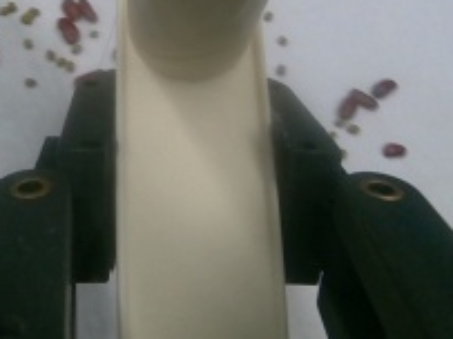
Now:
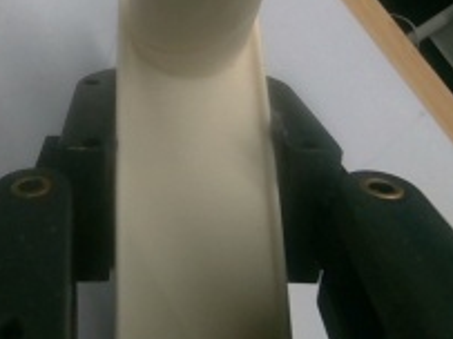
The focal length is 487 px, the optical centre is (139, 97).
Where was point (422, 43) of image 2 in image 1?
out of view
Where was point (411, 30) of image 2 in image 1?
out of view
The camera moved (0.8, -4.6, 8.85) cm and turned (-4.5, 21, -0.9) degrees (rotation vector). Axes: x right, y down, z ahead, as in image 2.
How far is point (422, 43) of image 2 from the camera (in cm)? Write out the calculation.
Match in image 1: out of view, so can't triangulate
Depth ≈ 146.8 cm
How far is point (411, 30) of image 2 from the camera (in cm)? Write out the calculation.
Match in image 1: out of view, so can't triangulate
Depth ≈ 148.2 cm
